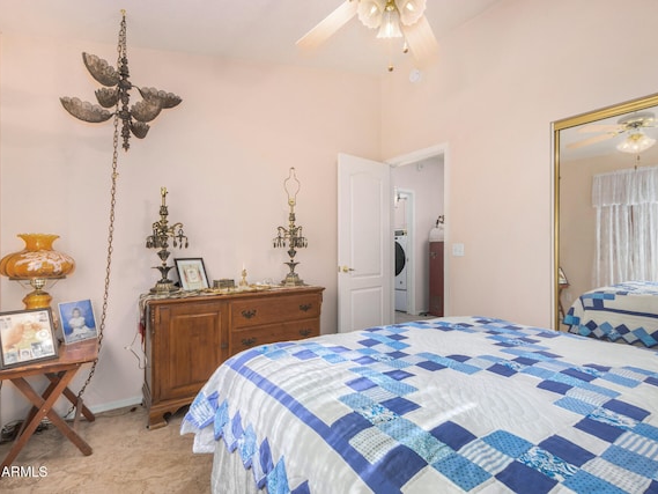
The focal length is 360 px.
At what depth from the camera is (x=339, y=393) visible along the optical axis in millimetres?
998

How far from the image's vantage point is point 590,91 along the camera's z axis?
7.19 feet

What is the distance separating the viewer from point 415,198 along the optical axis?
574 centimetres

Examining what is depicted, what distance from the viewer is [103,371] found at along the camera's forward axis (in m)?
2.66

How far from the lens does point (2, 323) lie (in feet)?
6.27

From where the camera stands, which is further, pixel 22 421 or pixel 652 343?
pixel 22 421

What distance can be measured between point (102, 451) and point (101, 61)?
237cm

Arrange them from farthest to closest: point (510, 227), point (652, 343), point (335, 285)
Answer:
point (335, 285)
point (510, 227)
point (652, 343)

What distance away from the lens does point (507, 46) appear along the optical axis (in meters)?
2.62

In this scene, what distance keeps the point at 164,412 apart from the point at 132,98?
2.29m

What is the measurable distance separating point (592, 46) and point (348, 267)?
2415 millimetres

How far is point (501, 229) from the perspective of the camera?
269cm

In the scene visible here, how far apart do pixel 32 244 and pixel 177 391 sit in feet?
4.21

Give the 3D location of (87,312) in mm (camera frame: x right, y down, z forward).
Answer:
(-1651, 450, 2478)

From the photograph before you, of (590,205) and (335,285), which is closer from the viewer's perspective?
(590,205)

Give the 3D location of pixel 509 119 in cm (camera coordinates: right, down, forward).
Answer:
(134, -94, 262)

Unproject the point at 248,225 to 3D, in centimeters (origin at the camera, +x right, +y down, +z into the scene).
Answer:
(-72, -20, 319)

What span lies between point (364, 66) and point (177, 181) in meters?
2.09

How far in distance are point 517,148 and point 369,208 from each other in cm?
148

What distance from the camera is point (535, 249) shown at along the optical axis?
2470 mm

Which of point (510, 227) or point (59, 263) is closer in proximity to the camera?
point (59, 263)

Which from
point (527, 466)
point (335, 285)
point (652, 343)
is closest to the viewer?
point (527, 466)

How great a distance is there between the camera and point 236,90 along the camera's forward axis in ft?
10.3
